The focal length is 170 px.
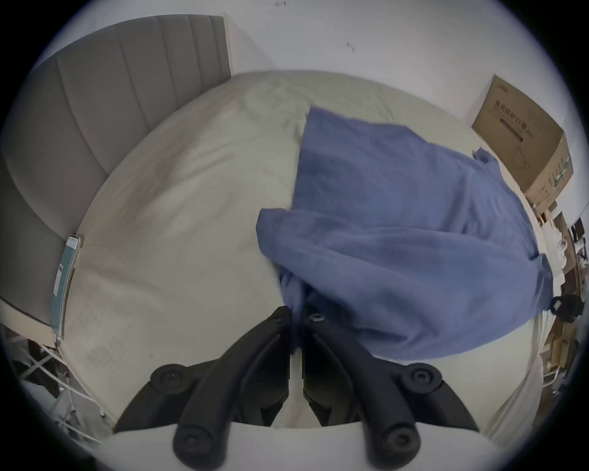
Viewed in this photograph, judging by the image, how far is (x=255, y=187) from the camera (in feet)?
0.56

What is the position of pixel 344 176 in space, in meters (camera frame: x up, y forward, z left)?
(0.067, 0.183, -0.055)

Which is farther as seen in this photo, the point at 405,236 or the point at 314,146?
the point at 314,146

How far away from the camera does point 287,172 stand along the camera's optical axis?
7.22 inches

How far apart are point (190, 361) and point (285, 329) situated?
0.267 feet

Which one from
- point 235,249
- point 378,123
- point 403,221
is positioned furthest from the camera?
point 378,123

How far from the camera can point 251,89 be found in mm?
392

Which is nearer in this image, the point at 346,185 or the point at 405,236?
the point at 405,236

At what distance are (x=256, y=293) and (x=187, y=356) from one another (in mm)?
73

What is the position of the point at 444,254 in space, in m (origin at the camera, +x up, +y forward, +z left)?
(-0.019, 0.134, -0.152)

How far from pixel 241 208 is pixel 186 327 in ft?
0.37

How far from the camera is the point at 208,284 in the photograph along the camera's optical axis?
12.0 centimetres

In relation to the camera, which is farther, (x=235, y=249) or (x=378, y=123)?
(x=378, y=123)

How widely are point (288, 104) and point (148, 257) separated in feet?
1.21

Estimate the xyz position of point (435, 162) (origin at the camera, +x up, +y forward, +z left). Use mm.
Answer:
(126, 216, -239)

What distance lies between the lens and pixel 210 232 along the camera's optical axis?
143mm

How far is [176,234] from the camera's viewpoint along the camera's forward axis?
141mm

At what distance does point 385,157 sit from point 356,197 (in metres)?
0.10

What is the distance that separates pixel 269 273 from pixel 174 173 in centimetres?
19.0

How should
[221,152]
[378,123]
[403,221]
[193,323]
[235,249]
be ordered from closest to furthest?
[193,323] < [235,249] < [403,221] < [221,152] < [378,123]

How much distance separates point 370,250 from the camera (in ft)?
0.46

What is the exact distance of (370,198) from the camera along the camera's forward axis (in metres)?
0.17

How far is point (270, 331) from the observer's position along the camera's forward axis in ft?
0.26
